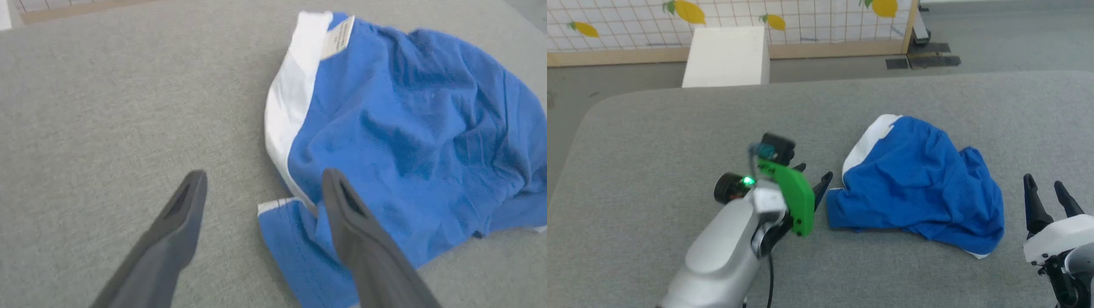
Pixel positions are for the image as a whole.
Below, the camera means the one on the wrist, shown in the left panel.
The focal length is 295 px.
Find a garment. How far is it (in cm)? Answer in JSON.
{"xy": [410, 133], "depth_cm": 17.5}
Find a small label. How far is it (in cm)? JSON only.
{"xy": [337, 37], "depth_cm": 21.3}
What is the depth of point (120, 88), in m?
0.23
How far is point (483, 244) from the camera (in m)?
0.21
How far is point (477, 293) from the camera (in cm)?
19.7
